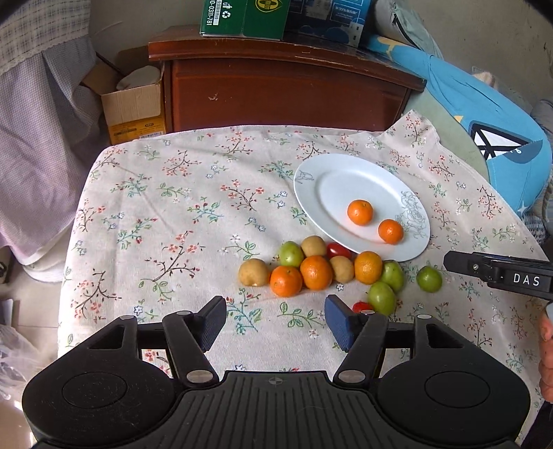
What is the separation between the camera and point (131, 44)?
0.508 meters

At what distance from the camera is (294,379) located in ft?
0.190

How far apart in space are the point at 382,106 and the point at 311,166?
0.783 ft

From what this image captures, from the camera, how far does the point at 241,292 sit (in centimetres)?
23.2

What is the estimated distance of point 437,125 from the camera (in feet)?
1.314

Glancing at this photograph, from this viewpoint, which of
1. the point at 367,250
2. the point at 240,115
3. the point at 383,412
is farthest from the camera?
the point at 240,115

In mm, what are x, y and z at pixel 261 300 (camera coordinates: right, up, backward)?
(-14, -69, -229)

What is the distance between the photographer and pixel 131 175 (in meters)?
0.311

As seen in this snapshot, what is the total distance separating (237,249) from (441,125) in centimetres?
43.0

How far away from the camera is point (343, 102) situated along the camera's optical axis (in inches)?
16.63

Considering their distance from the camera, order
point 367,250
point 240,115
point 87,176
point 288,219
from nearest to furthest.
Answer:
1. point 367,250
2. point 288,219
3. point 240,115
4. point 87,176

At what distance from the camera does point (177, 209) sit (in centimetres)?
28.9

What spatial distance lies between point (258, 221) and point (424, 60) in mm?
474

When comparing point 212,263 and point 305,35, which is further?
point 305,35

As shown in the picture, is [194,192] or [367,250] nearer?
[367,250]

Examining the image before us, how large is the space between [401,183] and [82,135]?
597mm

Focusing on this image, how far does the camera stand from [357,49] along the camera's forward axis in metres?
0.470

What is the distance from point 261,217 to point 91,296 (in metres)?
0.203

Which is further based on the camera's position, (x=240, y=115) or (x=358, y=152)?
(x=358, y=152)

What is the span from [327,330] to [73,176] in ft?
1.693

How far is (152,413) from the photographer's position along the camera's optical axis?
41 millimetres

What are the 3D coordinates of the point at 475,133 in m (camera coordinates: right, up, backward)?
(0.333, 0.160, -0.322)

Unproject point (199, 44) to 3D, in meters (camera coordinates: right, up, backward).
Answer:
(-0.101, 0.240, -0.272)
